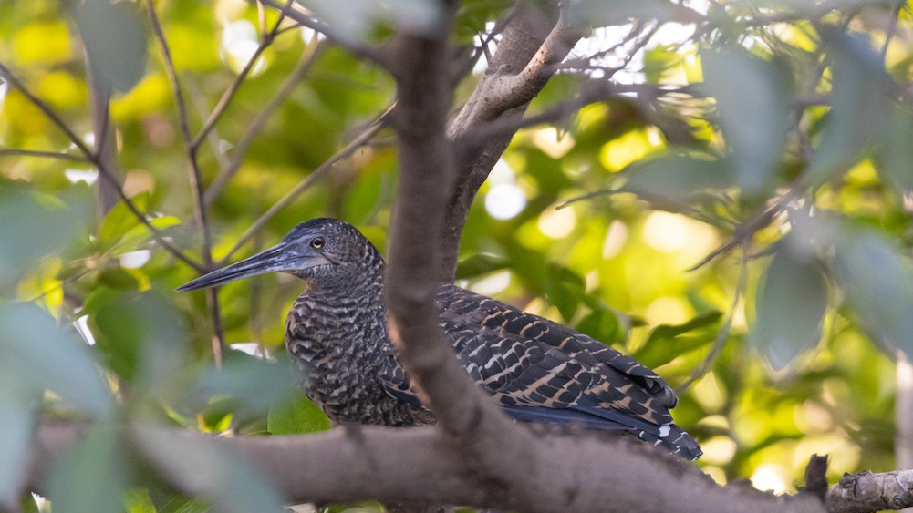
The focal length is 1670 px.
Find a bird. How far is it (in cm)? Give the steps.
Location: (474, 335)
Edge pixels: (194, 279), (698, 445)
Size in the image = sqrt((698 - 194)**2 + (445 - 279)**2) = 531 px
Actual size ~ 45.0 cm
Distance from the camera = focal length * actual size / size in the image = 1670 * 45.0 / 531 = 141.5 cm
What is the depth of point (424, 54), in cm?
72.6
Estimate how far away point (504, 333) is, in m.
1.412
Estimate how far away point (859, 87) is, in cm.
70.5
